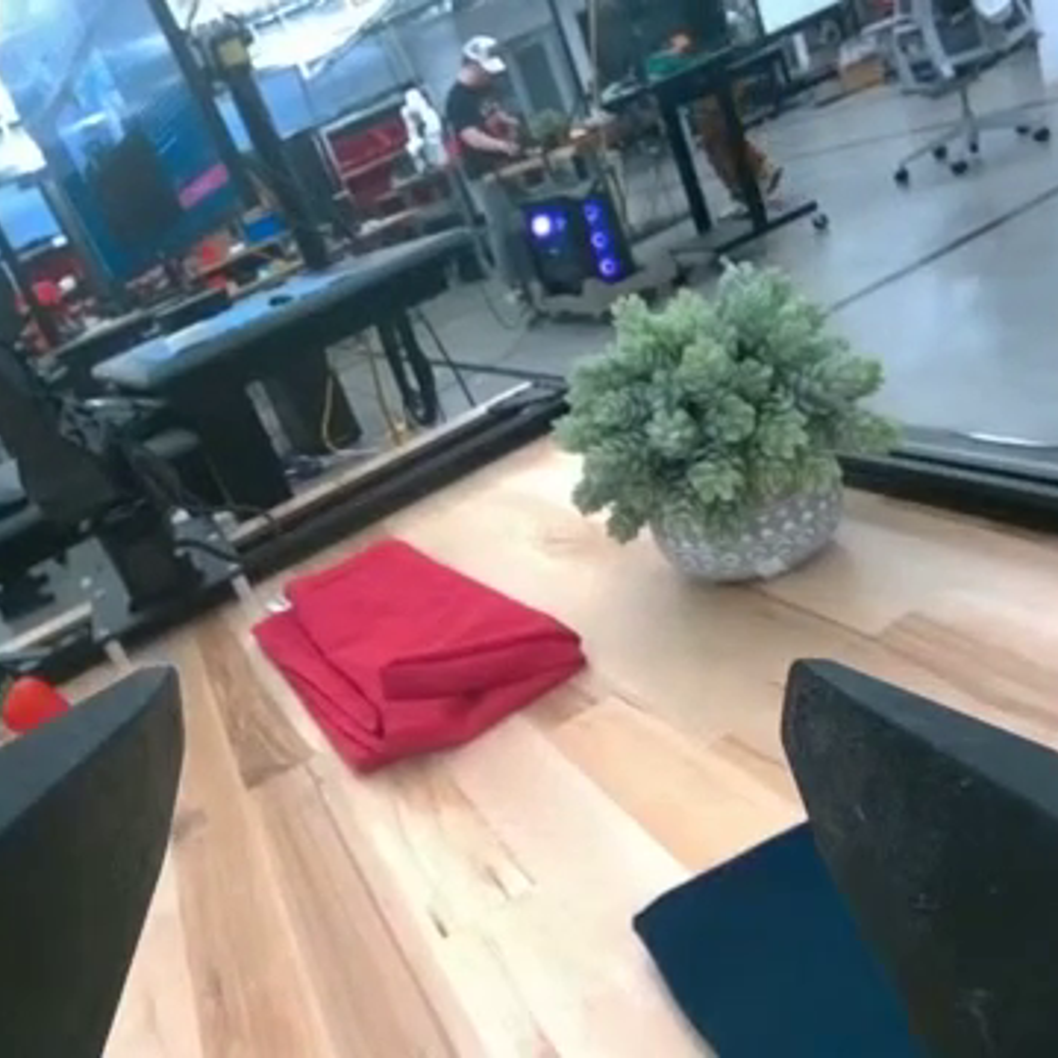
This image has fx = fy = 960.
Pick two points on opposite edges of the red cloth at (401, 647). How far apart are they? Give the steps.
Real size ≈ 12.4 cm
Endpoints: (306, 705), (495, 591)
Size in the image = √((495 − 306)² + (705 − 591)²) = 221 px
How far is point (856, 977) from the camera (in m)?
0.257
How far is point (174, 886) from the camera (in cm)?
43.6
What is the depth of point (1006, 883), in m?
0.073
